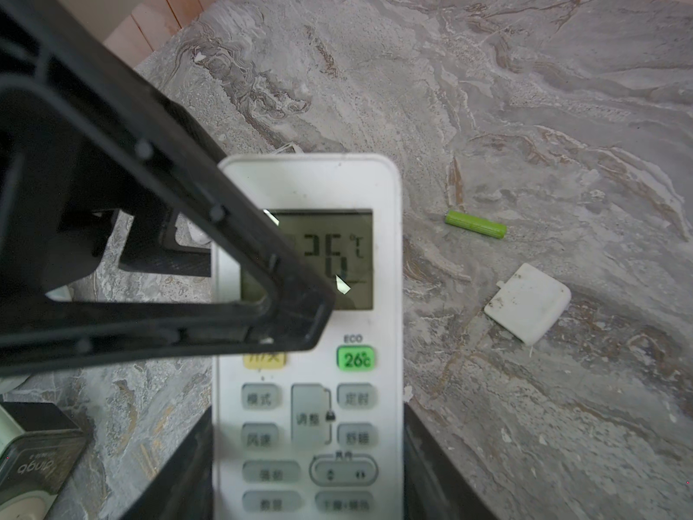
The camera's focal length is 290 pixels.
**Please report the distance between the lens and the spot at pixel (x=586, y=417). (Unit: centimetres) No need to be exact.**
20 centimetres

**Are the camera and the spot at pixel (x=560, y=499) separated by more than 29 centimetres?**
no

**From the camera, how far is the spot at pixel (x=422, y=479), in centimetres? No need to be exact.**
8 centimetres

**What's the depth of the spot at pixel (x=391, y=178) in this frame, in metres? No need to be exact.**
0.08 metres

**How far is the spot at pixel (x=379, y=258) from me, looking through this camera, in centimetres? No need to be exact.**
8 centimetres

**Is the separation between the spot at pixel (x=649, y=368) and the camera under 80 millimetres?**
no

